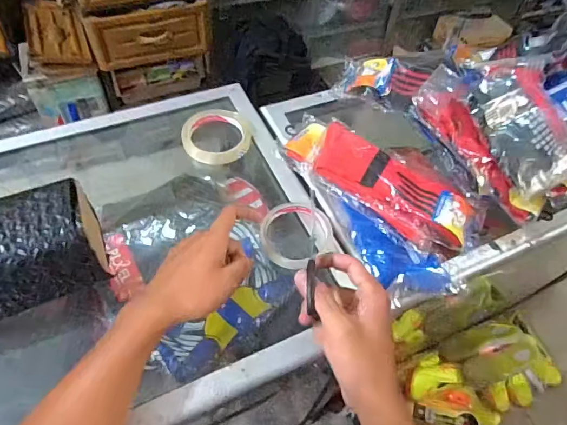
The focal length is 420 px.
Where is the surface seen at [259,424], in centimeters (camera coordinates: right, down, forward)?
(-6.0, 53.1, 104.8)

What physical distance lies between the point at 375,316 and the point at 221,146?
36.2 cm

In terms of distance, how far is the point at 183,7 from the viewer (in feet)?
4.907

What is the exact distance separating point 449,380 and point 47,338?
1000 mm

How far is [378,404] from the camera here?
0.352 m

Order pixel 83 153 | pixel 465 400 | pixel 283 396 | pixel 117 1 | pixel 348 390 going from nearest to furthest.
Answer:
pixel 348 390, pixel 283 396, pixel 465 400, pixel 117 1, pixel 83 153

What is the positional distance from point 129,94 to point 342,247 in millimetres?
1451

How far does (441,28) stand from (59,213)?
218.6 centimetres

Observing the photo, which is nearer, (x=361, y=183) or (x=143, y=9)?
(x=361, y=183)

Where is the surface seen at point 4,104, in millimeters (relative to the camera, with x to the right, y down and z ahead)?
(-1084, -419, 1624)

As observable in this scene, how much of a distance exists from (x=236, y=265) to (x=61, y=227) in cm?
17.1

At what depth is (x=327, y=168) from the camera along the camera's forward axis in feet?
1.836

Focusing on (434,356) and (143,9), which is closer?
(434,356)

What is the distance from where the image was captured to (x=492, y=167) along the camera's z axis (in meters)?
0.561

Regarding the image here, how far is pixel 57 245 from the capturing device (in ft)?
1.310

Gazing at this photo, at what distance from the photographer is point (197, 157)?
60.6 cm

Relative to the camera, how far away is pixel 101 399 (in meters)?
0.349

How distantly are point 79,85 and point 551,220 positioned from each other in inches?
61.67

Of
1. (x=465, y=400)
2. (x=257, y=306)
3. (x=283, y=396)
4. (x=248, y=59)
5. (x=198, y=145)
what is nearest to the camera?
(x=257, y=306)

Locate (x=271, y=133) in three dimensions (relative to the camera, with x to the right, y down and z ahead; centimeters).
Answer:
(-1.8, -11.9, 63.4)

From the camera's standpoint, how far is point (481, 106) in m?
0.563

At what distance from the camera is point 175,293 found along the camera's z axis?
0.402m

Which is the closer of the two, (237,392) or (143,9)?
(237,392)
